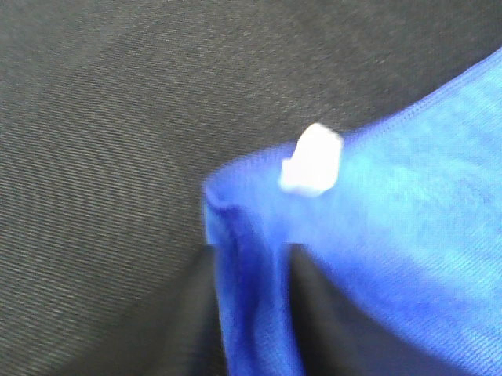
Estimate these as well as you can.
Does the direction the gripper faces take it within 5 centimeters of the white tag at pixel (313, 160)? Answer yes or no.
Yes
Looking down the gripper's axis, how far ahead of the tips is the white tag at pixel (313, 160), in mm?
59
